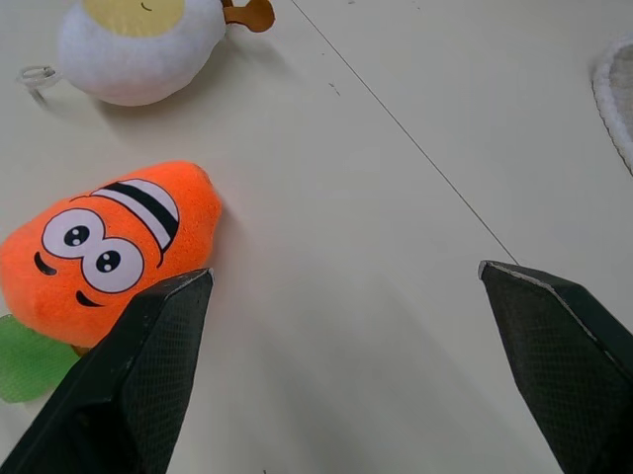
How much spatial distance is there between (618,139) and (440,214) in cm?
17.1

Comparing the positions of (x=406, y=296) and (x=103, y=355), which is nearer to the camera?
(x=103, y=355)

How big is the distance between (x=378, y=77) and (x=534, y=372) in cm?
23.6

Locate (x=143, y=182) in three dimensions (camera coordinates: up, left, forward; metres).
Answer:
(0.024, 0.074, 0.172)

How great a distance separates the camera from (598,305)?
0.070 m

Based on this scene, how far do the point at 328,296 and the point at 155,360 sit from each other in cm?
13.4

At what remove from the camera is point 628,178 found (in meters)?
0.285

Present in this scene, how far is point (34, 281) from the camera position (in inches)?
5.66

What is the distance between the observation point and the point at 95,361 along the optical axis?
61mm

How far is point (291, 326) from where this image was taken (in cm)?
18.5

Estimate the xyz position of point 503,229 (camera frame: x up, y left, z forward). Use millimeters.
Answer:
(4, -119, 240)

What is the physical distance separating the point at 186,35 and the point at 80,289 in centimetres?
14.6

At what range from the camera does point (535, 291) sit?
7.9 centimetres

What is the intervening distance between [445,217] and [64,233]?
0.195m

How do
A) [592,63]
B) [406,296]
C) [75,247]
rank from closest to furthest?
[75,247]
[406,296]
[592,63]

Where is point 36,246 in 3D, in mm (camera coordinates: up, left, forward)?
(-4, 105, 147)

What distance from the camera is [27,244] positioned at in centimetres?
14.8

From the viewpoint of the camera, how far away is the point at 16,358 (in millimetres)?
155

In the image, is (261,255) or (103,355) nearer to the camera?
(103,355)

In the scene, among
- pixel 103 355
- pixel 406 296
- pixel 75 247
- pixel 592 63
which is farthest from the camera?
pixel 592 63

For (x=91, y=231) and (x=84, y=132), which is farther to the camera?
(x=84, y=132)

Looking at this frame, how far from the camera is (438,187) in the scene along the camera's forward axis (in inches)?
9.54
